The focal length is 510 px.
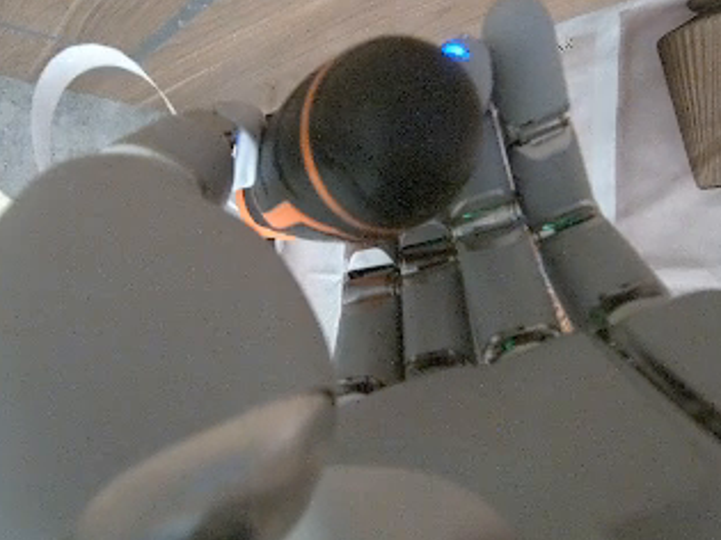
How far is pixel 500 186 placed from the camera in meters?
0.12

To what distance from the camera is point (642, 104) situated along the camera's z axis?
1.367 ft

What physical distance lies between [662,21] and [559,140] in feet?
1.25

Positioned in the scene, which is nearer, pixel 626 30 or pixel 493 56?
pixel 493 56

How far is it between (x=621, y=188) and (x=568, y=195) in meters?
0.36

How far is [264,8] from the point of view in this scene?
46.0 centimetres

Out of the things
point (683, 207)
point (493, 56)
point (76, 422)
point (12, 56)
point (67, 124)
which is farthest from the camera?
point (67, 124)

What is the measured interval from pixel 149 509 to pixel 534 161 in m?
0.10

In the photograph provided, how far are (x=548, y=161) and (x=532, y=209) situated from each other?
10mm

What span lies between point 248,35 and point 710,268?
45.6 centimetres

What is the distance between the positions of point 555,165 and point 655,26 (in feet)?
1.26

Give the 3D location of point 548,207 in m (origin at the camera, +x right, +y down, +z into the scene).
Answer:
(0.041, -0.013, 0.115)

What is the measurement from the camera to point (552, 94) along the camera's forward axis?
11.5 cm

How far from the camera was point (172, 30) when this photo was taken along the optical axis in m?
0.52

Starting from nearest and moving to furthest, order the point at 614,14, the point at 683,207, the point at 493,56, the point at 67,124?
the point at 493,56 < the point at 683,207 < the point at 614,14 < the point at 67,124

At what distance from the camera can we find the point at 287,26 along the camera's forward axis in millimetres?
499

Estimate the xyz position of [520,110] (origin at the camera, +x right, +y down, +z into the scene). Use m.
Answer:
(0.036, -0.033, 0.117)

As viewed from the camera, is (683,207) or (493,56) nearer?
(493,56)

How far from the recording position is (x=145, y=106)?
825 mm

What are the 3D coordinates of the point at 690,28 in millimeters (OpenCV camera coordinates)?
(245, -167, 393)

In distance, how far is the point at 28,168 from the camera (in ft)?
2.42

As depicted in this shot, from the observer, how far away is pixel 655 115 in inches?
16.12

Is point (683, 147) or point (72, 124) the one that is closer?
point (683, 147)
